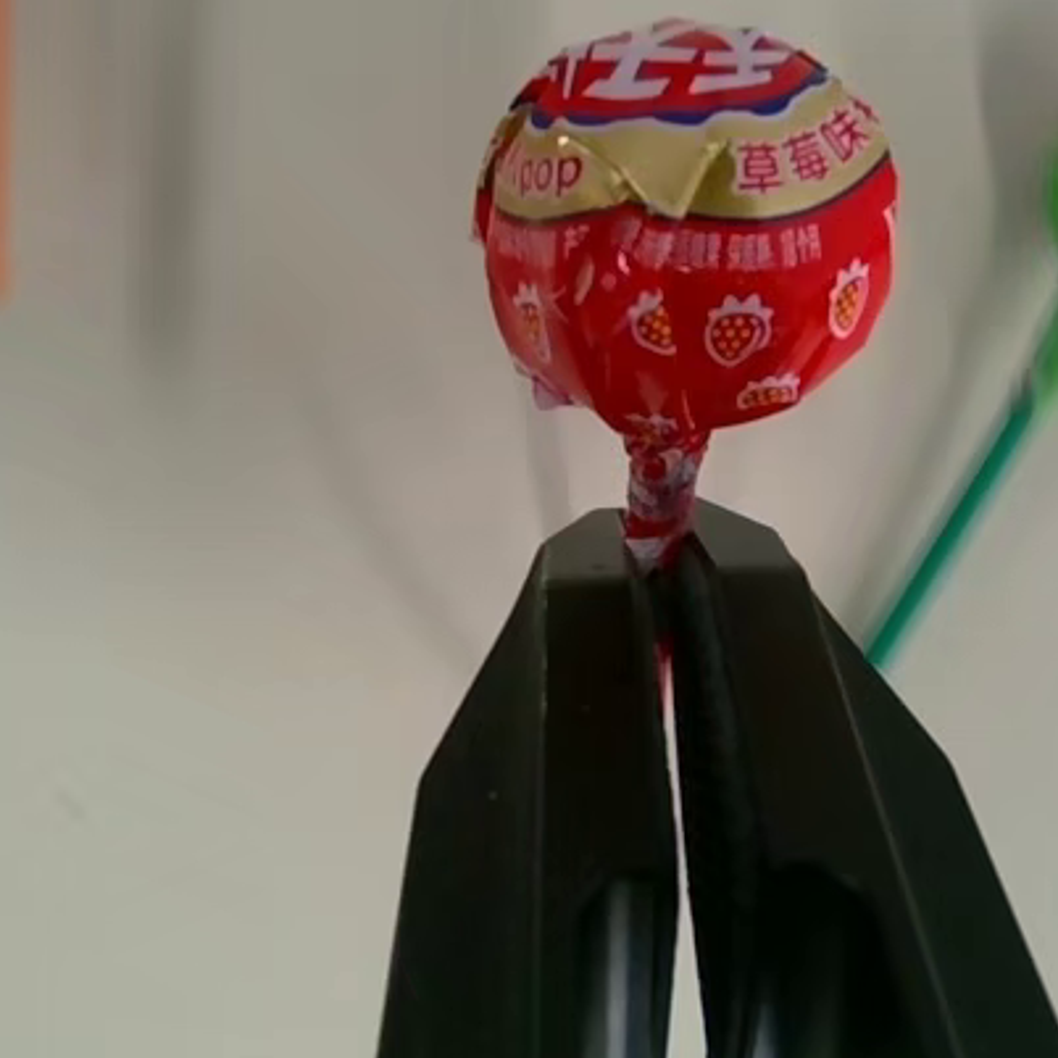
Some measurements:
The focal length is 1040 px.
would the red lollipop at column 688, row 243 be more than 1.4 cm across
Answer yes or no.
Yes.

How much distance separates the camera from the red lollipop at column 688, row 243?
Roughly 74 mm.

